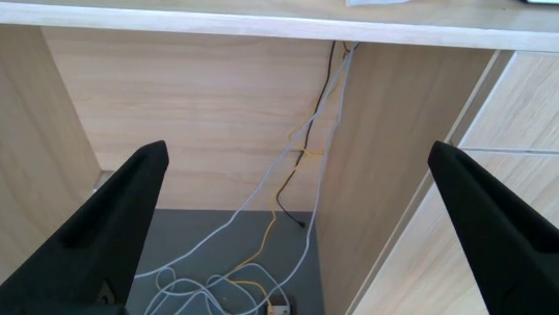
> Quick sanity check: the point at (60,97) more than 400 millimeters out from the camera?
yep
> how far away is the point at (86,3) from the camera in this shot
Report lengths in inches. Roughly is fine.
12 inches
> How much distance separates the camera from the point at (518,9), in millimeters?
358 millimeters
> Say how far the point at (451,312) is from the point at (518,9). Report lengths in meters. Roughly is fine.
0.68 meters
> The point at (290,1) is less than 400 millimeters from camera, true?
yep
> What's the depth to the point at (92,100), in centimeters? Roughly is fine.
96 centimeters
